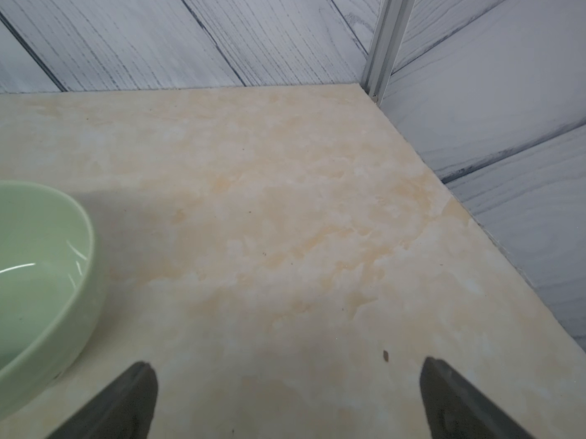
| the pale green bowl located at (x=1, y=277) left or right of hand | left |
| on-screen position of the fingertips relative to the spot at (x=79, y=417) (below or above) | above |
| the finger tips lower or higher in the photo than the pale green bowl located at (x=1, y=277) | lower |
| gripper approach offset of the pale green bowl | 59 mm |
